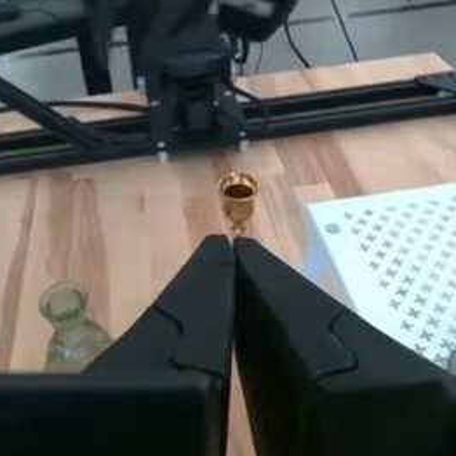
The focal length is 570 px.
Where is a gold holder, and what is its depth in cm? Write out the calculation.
Location: (237, 187)
Opposite edges: (234, 172), (246, 221)
Size in the image = sqrt((246 - 234)**2 + (221 - 172)**2) = 50 px
Physical size ~ 3.9 cm
Distance = focal length * physical size / size in the image = 570 * 3.9 / 50 = 44.5 cm
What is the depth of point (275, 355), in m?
0.070
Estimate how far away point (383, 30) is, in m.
3.023
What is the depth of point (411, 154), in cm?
70.5
